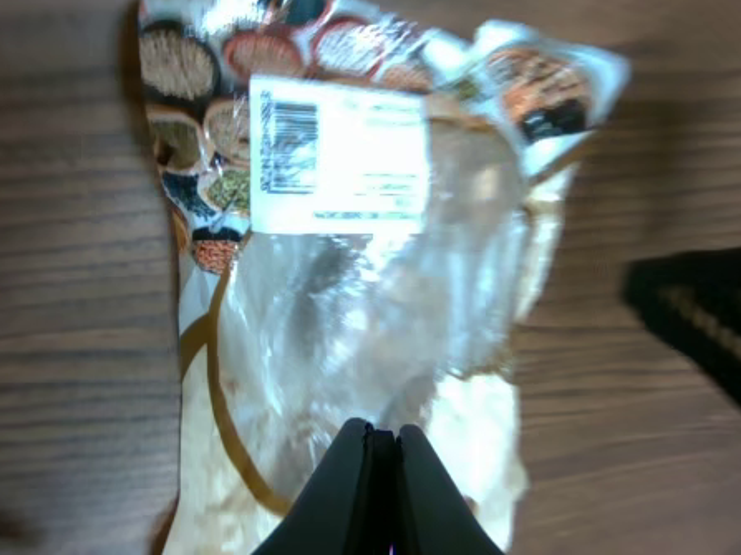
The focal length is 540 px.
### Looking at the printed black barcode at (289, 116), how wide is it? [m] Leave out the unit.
0.017

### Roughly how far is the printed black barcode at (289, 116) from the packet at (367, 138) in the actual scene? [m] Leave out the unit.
0.027

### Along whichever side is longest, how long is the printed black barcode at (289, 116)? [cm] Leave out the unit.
2.7

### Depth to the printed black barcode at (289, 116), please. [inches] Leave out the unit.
6.5

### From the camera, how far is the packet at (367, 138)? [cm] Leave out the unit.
17.7

